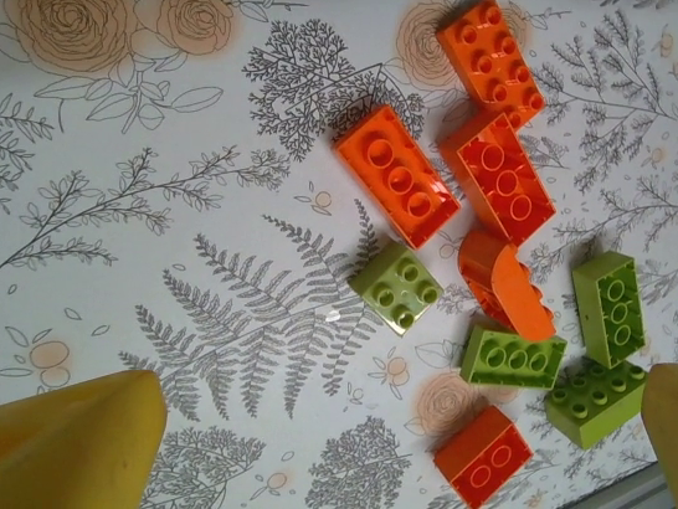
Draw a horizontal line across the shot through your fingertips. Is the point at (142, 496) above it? no
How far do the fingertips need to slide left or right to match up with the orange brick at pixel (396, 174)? left: 1 millimetre
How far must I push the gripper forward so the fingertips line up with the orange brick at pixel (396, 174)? 143 millimetres
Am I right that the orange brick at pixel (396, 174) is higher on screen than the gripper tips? yes
